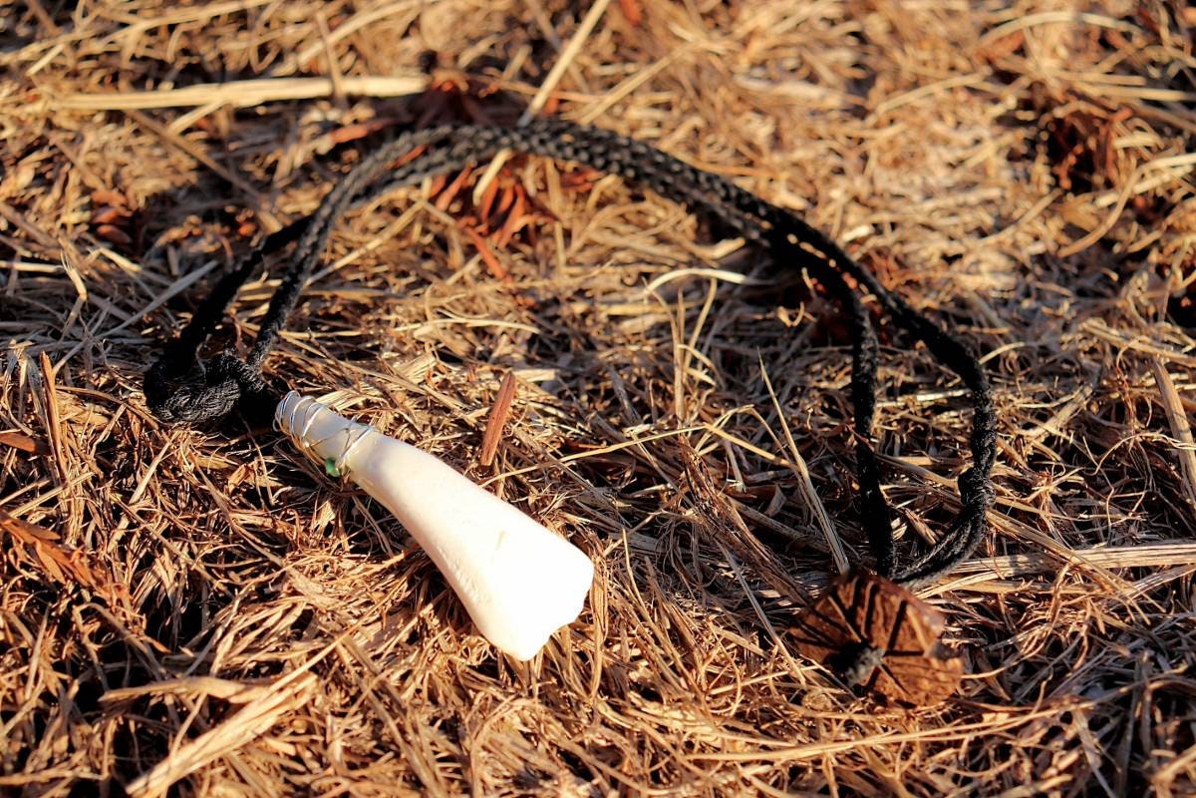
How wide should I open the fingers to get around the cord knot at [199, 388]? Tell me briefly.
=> About 0.7 cm, judging by the image.
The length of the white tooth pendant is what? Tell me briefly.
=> It comes to about 3.9 cm.
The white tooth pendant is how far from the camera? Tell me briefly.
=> 13.8 cm or so.
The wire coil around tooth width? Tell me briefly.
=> Probably around 0.6 cm.
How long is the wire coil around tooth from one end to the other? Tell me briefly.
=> It's about 1.0 cm long.
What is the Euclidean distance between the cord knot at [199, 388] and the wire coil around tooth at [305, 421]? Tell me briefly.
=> Straight line: 1.7 cm.
